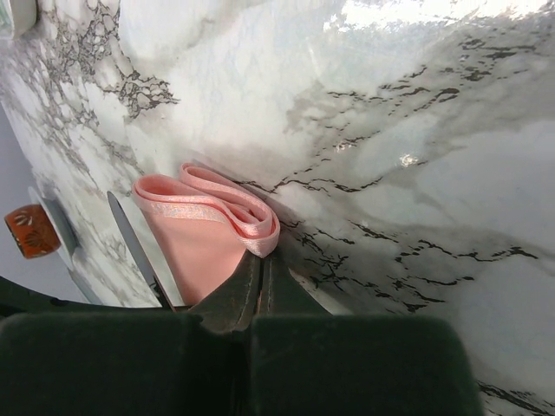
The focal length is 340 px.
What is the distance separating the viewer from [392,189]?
0.10 meters

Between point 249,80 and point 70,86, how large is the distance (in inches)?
8.50

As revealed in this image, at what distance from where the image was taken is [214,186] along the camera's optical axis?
0.15 m

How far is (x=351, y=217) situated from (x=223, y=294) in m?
0.05

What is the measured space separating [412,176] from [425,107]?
0.74 inches

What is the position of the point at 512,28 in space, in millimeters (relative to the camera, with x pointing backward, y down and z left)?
(-66, -36, -46)

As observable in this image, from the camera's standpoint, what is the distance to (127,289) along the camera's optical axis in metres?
0.40

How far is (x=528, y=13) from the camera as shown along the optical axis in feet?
0.21

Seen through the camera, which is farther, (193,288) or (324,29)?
(193,288)

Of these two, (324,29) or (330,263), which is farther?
(330,263)

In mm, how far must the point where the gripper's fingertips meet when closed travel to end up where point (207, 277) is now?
42

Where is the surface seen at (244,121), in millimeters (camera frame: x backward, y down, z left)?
(-134, -35, 14)

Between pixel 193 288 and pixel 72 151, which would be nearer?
pixel 193 288

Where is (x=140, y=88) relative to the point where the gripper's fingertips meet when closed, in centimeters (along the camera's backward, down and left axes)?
(-3.7, -8.6, 7.1)

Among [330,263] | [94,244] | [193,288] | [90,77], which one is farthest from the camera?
[94,244]

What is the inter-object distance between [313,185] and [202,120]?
0.216 ft

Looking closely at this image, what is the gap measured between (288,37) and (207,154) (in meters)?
0.07

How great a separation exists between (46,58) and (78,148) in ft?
0.26

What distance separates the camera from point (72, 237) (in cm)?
52.0

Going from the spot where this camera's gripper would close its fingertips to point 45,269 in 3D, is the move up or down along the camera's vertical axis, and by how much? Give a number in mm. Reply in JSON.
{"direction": "down", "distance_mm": 108}

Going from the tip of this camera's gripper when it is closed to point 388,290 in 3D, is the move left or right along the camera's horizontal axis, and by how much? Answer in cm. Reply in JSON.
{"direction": "right", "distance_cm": 4.3}

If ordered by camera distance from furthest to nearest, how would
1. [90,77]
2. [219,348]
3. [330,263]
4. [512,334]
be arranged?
1. [90,77]
2. [330,263]
3. [512,334]
4. [219,348]

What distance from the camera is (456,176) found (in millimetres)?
85

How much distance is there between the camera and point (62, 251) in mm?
566

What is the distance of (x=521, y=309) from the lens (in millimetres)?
86

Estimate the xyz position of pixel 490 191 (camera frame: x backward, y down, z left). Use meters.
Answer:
(-0.081, -0.004, -0.050)

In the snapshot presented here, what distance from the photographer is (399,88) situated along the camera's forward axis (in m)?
0.09
